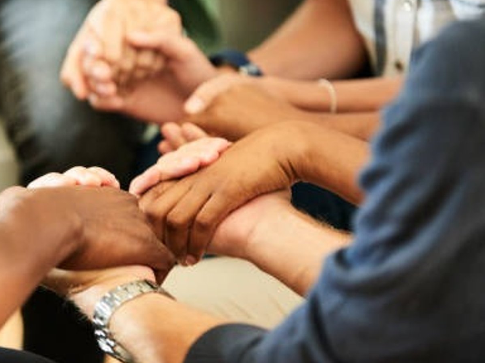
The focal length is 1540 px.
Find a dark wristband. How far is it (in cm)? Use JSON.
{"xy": [236, 62], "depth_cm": 167.6}
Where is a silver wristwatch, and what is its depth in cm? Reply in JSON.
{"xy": [110, 309], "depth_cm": 124.9}
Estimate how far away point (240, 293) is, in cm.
139.9
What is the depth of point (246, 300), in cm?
138.7
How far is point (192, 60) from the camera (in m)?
1.632
